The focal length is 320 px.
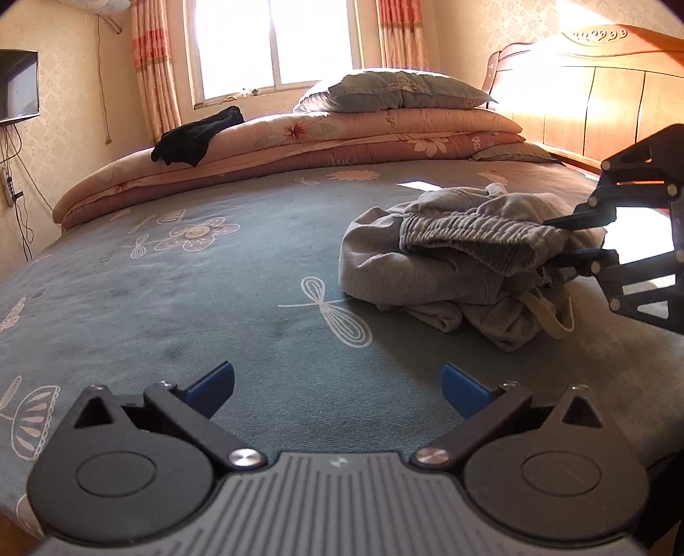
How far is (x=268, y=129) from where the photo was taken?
0.945 metres

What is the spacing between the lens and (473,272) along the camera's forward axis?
247 mm

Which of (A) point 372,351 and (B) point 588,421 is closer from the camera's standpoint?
(B) point 588,421

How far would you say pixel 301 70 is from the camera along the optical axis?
219.3 centimetres

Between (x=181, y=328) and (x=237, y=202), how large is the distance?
1.628 feet

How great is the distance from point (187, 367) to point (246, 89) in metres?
2.627

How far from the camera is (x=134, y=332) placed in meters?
0.322

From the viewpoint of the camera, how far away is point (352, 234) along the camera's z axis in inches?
13.42

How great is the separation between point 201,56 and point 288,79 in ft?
2.646

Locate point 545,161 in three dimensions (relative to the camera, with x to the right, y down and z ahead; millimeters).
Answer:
(853, -525, 1038)

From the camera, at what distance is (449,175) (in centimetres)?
81.8

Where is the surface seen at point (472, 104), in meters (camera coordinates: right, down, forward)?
(0.523, -0.723, 1.019)

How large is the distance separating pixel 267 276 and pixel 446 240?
240mm

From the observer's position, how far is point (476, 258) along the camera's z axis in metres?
0.242

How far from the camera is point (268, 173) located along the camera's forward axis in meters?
1.002

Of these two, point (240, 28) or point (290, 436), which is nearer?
point (290, 436)

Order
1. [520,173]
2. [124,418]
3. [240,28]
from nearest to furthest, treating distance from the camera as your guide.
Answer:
[124,418]
[520,173]
[240,28]

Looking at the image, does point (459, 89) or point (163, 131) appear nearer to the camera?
point (459, 89)

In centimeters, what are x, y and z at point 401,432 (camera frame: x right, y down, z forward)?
(4.4, 10.0, 20.4)

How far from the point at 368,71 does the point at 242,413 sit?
1.111 m

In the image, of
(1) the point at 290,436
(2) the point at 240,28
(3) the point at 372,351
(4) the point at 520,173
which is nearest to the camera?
(1) the point at 290,436

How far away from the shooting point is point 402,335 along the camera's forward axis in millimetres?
291

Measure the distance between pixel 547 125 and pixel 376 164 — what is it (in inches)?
33.69
